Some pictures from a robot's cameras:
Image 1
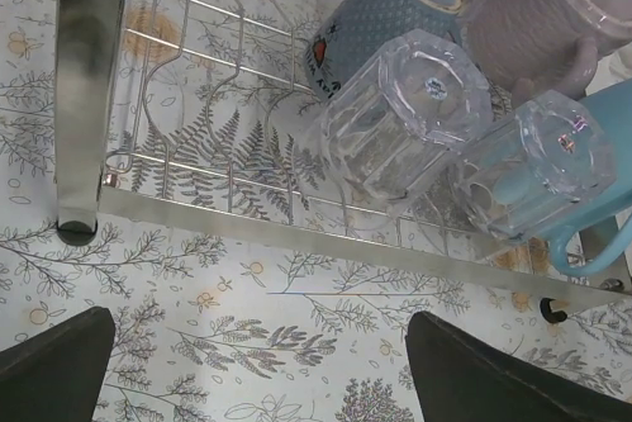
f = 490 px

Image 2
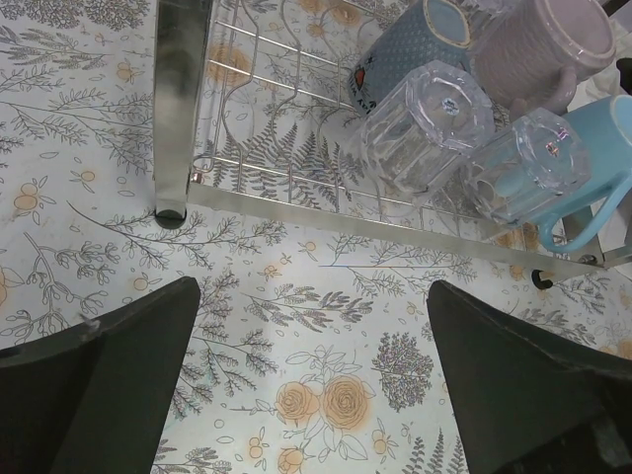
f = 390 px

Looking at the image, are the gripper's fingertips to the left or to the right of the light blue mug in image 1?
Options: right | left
left
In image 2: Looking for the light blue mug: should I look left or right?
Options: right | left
right
